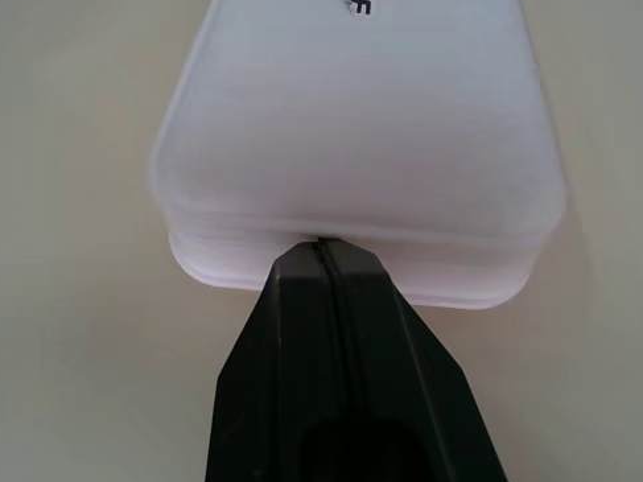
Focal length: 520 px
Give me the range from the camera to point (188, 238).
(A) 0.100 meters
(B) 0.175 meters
A
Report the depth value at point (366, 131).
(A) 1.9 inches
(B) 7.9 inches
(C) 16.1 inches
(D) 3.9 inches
D
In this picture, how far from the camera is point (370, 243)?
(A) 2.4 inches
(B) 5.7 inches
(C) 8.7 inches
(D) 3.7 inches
D
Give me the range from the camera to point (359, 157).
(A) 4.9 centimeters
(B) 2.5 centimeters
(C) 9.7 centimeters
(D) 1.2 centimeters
C
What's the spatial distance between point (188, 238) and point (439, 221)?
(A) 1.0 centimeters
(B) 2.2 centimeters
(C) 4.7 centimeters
C
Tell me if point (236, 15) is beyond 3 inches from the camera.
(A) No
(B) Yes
B
